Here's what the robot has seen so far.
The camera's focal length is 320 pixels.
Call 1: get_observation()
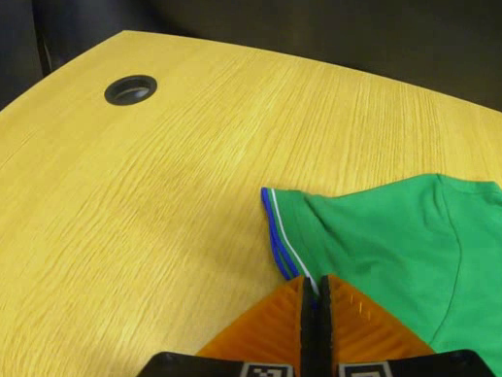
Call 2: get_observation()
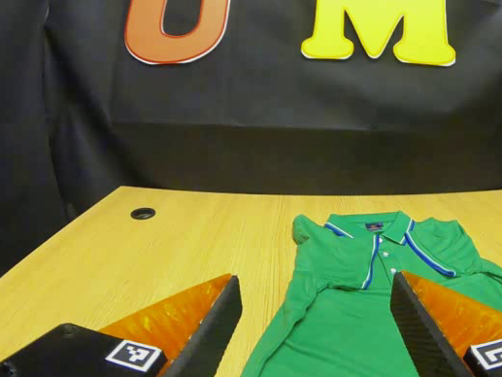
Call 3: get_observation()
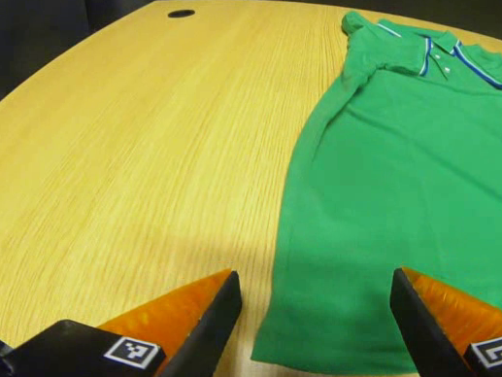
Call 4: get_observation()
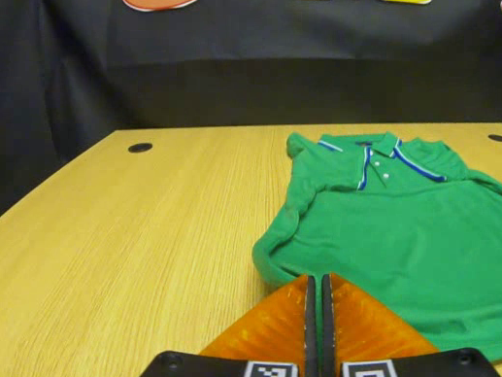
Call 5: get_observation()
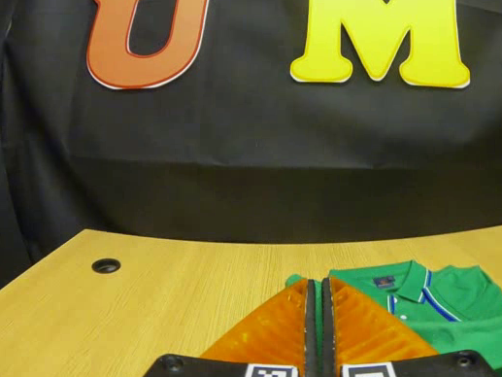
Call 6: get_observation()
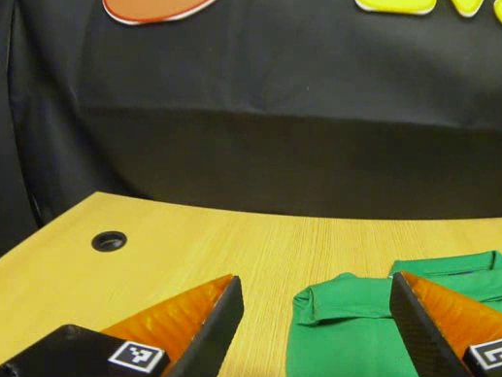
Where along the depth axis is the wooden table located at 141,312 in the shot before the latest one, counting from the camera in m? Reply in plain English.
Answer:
The wooden table located at 141,312 in the shot before the latest one has a depth from the camera of 0.373 meters.
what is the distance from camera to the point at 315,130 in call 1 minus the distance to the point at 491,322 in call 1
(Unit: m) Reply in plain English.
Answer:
The additional distance from the camera to the point at 315,130 in call 1, beyond the point at 491,322 in call 1, is 0.113 meters.
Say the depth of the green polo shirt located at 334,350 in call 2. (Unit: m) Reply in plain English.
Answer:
The green polo shirt located at 334,350 in call 2 has a depth from the camera of 0.282 meters.
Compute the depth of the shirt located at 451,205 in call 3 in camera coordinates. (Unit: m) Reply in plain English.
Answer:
The distance between the lens and the shirt located at 451,205 in call 3 is 0.191 meters.
